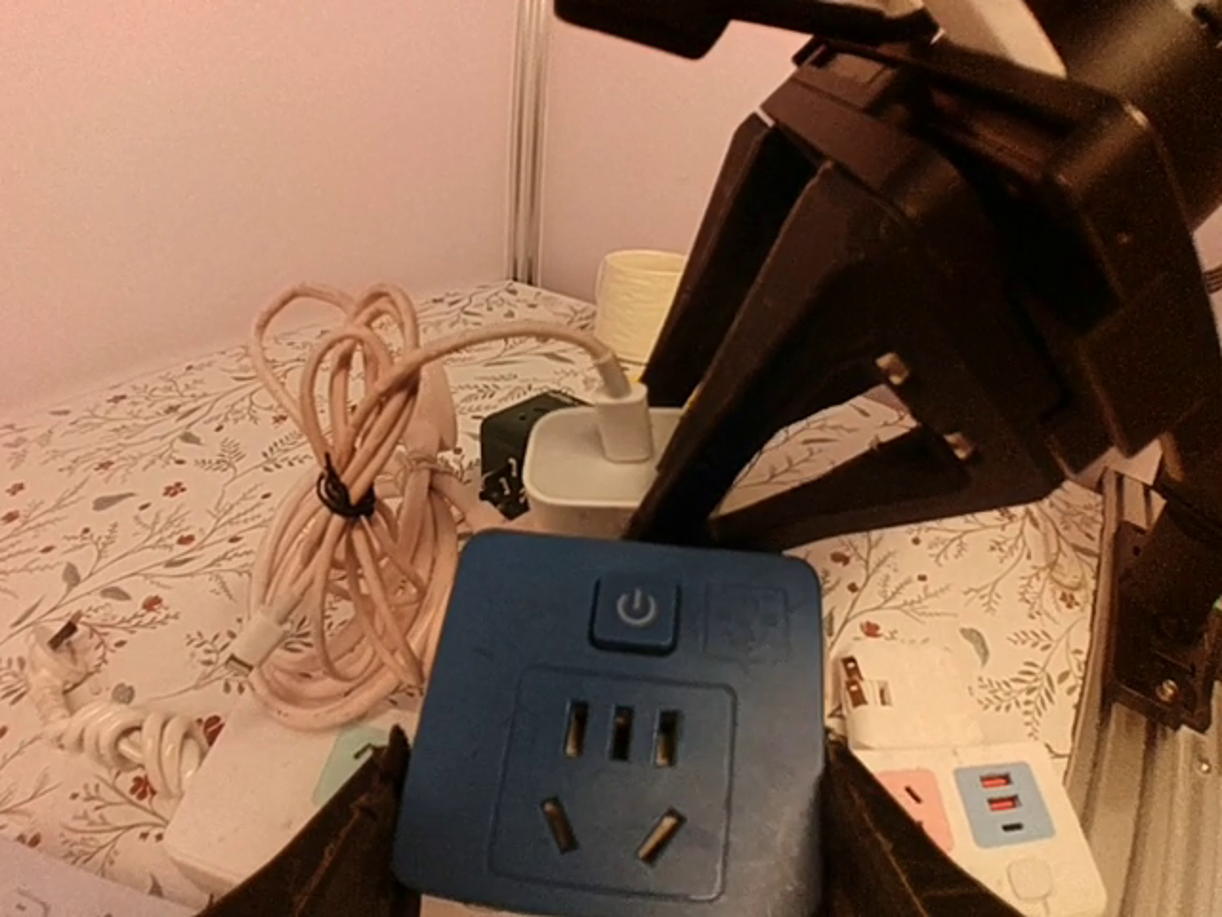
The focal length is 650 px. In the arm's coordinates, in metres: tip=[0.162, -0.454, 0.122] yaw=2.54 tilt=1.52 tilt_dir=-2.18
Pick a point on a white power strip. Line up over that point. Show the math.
White power strip: pixel (270, 774)
Where the gripper would land: (607, 779)
Error right in the picture ≈ -0.098 m
Error up in the picture ≈ 0.043 m
Picture right, in the arm's axes = (cos(yaw), sin(yaw)) = (cos(2.54), sin(2.54)) = (-0.824, 0.566)
Picture up, in the arm's axes = (-sin(yaw), cos(yaw)) = (-0.566, -0.824)
Move = error right × picture right + error up × picture up = -0.098 × (-0.824, 0.566) + 0.043 × (-0.566, -0.824) = (0.056, -0.091) m
Target = tip + move = (0.162, -0.454) + (0.056, -0.091) = (0.218, -0.545) m
Length of the move = √(0.056² + (-0.091)²) = 0.107 m
Lined up before moving (within 0.02 m)? 0.107 ≥ 0.02, so no
